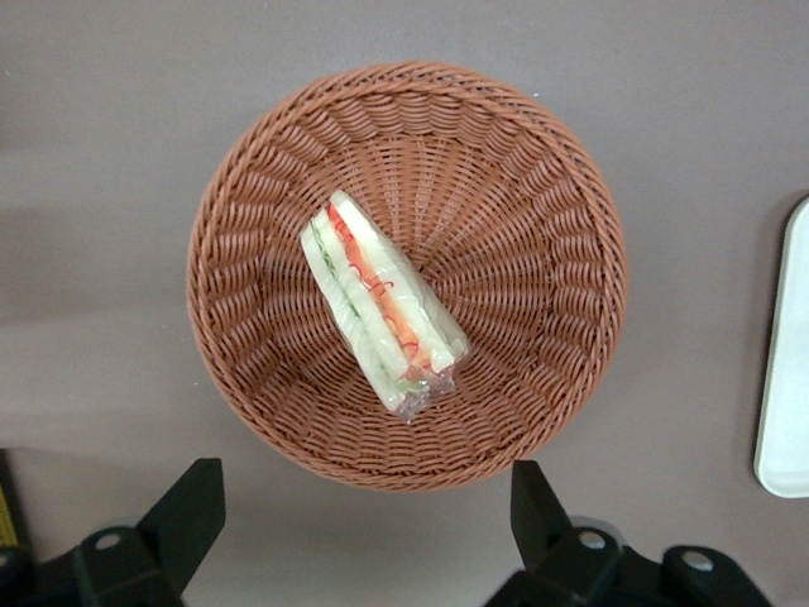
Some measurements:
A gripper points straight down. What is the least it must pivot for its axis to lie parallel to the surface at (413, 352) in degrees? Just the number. 54
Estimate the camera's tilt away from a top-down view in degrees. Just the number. 15
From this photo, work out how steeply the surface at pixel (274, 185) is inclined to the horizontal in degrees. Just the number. 63
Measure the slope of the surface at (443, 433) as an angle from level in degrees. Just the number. 56
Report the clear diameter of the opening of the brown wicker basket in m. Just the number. 0.272
